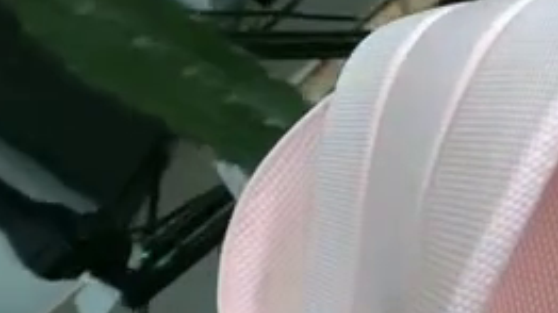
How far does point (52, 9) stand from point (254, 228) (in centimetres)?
26.3

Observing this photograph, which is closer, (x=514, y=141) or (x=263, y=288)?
(x=514, y=141)

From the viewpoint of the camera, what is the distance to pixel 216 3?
1037 mm

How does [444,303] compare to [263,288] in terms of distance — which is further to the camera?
[263,288]

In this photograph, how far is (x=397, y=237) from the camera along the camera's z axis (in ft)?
0.34

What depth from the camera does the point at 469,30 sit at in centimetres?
11.2

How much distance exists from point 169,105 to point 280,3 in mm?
624

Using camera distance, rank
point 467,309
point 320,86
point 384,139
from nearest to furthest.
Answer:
point 467,309, point 384,139, point 320,86

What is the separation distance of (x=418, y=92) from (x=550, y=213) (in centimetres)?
5.1

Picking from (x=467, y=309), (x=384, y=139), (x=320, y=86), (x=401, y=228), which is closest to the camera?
(x=467, y=309)

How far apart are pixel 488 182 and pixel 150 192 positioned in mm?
3169

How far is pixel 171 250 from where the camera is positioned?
85.7cm

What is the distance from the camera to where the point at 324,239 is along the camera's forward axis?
0.14 m

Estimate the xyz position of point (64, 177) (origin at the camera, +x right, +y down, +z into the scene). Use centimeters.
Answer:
(-92.3, 10.3, 312.5)

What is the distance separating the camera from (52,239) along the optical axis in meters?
0.79

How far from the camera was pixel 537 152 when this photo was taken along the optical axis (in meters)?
0.08

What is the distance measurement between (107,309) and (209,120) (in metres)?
2.68

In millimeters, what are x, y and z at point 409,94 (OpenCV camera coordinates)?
(23, -10, 120)

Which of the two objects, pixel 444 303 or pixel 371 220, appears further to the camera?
pixel 371 220

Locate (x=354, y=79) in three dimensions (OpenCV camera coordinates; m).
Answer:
(0.016, -0.016, 0.147)

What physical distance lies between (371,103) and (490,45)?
0.121ft

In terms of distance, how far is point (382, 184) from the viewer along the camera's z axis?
119mm

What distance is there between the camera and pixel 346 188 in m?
0.14
